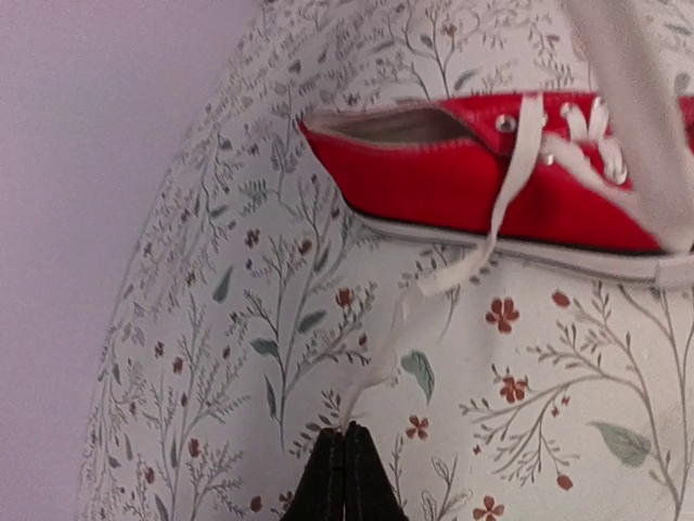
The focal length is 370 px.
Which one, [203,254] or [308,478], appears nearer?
[308,478]

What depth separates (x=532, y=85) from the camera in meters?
0.202

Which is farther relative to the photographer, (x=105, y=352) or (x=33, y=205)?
(x=105, y=352)

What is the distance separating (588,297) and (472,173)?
0.261ft

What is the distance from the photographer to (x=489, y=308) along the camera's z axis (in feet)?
0.556

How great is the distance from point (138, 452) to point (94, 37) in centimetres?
49.0

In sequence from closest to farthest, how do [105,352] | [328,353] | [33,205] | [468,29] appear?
1. [328,353]
2. [468,29]
3. [33,205]
4. [105,352]

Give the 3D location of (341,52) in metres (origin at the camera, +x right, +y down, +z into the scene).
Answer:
(-0.003, -0.208, 0.341)

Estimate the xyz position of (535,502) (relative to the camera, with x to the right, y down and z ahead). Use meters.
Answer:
(0.082, 0.106, 0.120)

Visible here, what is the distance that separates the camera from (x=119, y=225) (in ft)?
1.334

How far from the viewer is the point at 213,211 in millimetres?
343

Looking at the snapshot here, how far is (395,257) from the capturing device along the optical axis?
21.1 cm

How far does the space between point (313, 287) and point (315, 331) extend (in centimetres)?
2.9

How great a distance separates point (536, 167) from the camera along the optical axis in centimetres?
13.1

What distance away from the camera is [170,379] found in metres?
0.282

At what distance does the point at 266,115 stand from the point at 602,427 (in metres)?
0.381

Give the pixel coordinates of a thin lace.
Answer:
[509,185]

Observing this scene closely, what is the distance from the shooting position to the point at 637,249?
11.3 centimetres
